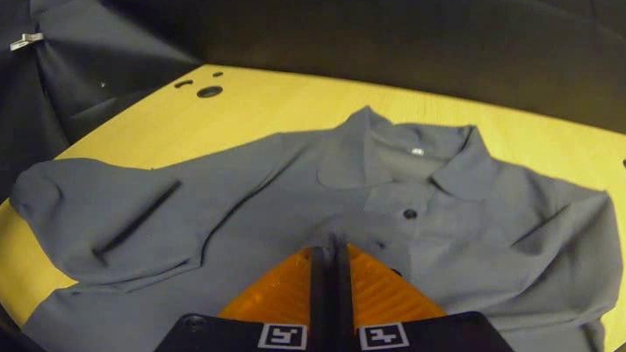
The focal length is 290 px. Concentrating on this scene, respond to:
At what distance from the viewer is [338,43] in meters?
0.440

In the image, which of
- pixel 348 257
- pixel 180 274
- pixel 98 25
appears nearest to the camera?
pixel 348 257

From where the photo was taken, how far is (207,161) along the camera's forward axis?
0.347m

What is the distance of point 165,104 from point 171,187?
0.286 meters

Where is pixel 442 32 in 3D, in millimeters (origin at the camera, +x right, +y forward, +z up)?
(204, 350, 246)

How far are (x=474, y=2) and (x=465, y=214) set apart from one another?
0.333 m

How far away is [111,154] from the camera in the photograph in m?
0.372

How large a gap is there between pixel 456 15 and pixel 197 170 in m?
0.443

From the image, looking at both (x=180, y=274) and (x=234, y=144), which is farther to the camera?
(x=234, y=144)

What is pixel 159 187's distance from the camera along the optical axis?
0.923ft

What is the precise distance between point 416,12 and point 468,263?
388mm

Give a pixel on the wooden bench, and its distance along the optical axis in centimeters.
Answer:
(550, 143), 35.2 centimeters

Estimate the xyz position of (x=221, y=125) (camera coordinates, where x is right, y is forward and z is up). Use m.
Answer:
(-0.146, 0.427, 0.088)

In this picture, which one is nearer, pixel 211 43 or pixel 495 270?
pixel 495 270

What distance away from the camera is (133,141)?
1.307 ft

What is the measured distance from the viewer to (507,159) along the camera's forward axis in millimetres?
337

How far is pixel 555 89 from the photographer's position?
34.8 centimetres

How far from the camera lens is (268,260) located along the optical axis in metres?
0.242
